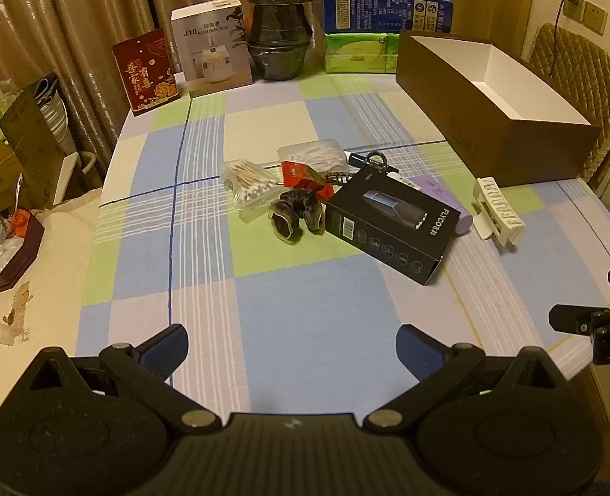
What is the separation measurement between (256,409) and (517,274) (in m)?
0.31

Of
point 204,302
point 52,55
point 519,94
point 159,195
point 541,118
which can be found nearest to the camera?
point 204,302

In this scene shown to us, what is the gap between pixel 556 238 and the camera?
13.14 inches

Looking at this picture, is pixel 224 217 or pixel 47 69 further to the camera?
pixel 47 69

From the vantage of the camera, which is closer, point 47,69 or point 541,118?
point 541,118

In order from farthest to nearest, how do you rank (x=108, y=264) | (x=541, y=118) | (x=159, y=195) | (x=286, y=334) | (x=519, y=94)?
(x=519, y=94)
(x=541, y=118)
(x=159, y=195)
(x=108, y=264)
(x=286, y=334)

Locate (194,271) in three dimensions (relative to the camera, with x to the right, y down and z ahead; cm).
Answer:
(-11.9, 2.6, 33.0)

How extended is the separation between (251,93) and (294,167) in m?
0.30

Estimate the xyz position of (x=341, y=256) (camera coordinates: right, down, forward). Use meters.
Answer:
(0.038, 0.009, 0.335)

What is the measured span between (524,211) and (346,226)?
0.868 ft

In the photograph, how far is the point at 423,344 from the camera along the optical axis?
111 mm

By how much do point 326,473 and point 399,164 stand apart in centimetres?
43.1

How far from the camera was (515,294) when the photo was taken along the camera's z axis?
0.959ft

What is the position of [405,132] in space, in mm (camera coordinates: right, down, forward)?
(162, -184, 471)

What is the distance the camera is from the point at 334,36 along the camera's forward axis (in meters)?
0.54

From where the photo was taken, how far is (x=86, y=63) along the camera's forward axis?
42.01 inches

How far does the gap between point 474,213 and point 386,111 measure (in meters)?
0.25

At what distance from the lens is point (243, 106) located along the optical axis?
0.54 metres

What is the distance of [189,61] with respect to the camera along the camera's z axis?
0.51 meters

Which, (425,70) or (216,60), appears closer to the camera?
(425,70)

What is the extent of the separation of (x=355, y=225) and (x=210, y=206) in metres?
0.19

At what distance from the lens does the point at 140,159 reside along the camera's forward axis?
46.0cm

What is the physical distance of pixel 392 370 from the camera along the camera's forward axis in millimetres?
258
